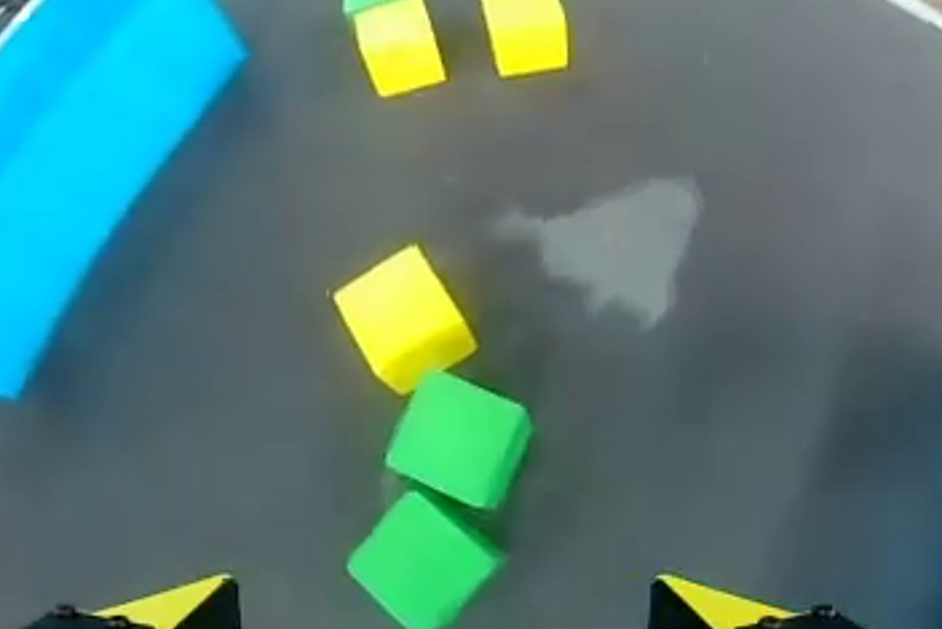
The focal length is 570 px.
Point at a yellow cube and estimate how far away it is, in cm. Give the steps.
Location: (408, 317)
Edges: (361, 349), (447, 295)
Apparent size = sqrt((447 - 361)**2 + (349 - 295)**2) = 102 px
Actual size ~ 2.9 cm
Distance from the camera = focal length * actual size / apparent size = 570 * 2.9 / 102 = 16.2 cm
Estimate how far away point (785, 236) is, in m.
0.175
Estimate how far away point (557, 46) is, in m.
0.200
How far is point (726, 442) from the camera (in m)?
0.162
